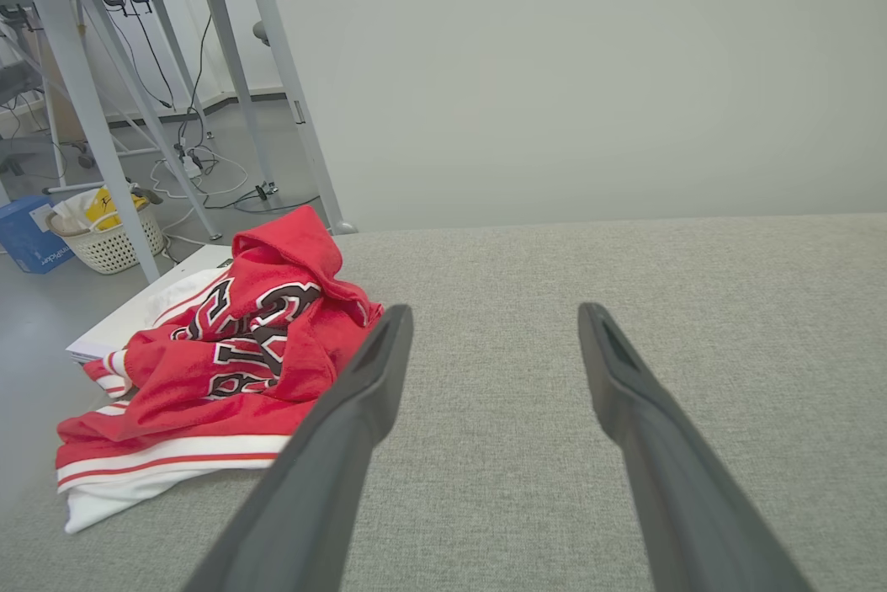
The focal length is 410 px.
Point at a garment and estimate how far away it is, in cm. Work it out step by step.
Pixel: (215, 380)
Edges: (69, 507), (335, 279)
Span in the image = sqrt((335 - 69)^2 + (507 - 279)^2) = 350 px
Real span ≈ 20.8 cm
Depth = focal length * real span / span in the image = 410 * 20.8 / 350 = 24.4 cm
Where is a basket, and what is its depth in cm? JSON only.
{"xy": [103, 249], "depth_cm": 114.3}
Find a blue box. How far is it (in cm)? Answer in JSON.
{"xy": [36, 247], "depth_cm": 117.1}
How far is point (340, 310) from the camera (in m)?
0.298
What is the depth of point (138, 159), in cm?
199.9
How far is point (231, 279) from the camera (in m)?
0.263
